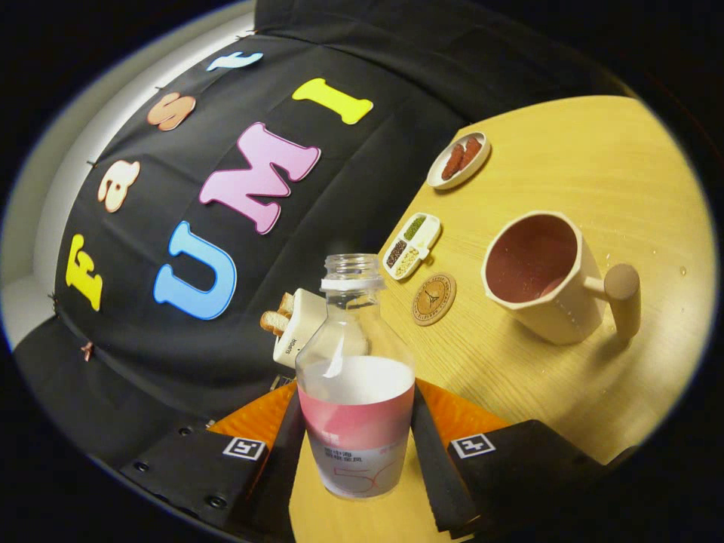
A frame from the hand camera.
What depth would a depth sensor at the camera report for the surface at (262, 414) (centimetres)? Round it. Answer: 9
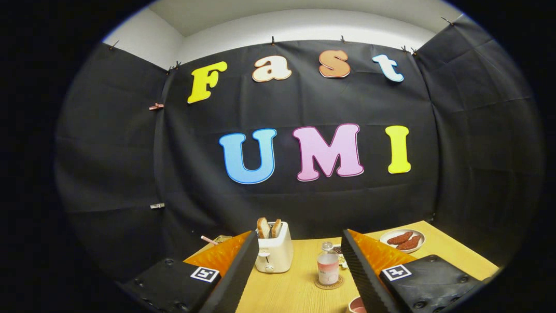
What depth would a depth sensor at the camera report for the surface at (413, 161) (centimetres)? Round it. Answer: 76
